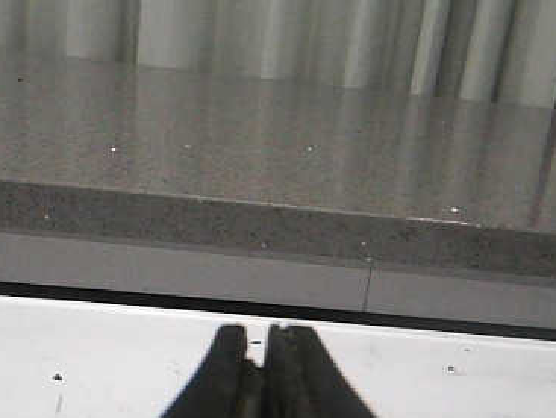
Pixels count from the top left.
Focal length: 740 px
Operator: Check whether the distance from the camera to the surface at column 431, row 65 is below 85 in. True or false?
Robot: true
Operator: Check whether the distance from the camera to the surface at column 499, row 376 is below 9 in. True or false?
Robot: false
Operator: Check whether the distance from the camera to the surface at column 20, row 353 is below 8.3 in. True or false?
Robot: false
Operator: Check whether the distance from the camera to the surface at column 208, row 252 is below 10 in. True or false?
Robot: false
Operator: Check whether the distance from the camera to the surface at column 481, row 282 is below 60 in. True or false?
Robot: true
Operator: Check whether the distance from the camera to the surface at column 358, row 49 is below 50 in. True or false?
Robot: true
Operator: From the camera, how far is the surface at column 118, row 221?
Robot: about 22.6 in
